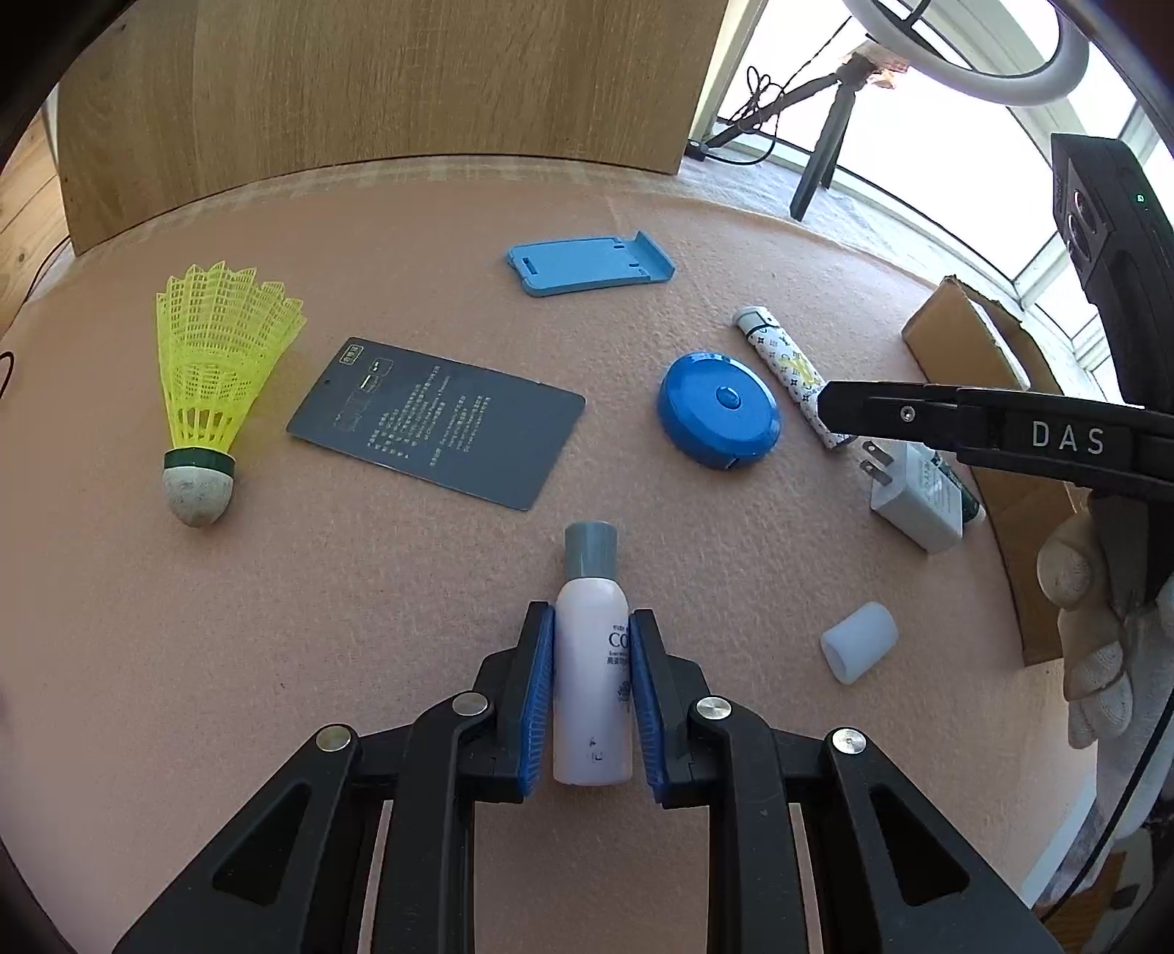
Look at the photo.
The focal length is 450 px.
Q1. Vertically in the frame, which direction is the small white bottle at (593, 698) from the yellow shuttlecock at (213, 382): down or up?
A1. down

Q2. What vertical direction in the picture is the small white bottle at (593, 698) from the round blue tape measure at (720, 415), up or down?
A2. down

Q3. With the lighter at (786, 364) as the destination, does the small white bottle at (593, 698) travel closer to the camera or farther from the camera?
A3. farther

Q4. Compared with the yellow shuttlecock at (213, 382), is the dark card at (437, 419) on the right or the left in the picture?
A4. right

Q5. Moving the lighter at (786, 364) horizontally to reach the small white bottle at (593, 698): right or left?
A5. left

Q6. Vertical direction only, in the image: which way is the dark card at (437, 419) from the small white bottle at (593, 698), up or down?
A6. up

